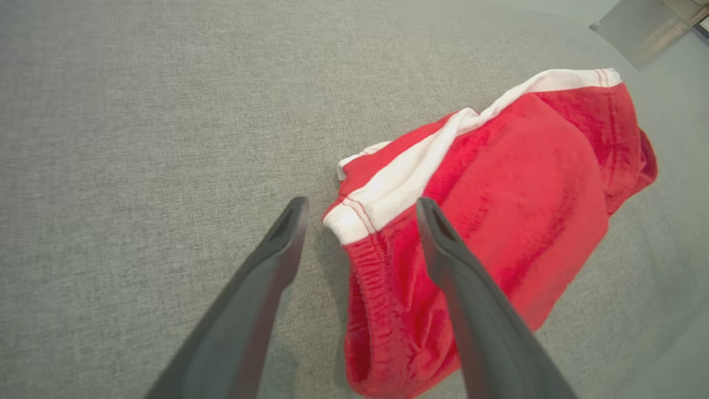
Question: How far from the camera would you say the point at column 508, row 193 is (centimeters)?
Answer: 15.9 cm.

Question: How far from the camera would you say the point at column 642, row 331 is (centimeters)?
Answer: 20.5 cm.

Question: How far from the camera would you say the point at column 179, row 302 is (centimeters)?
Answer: 12.7 cm.

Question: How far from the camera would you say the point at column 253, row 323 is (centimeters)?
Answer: 6.3 cm.

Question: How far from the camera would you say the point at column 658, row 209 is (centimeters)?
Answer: 26.5 cm.

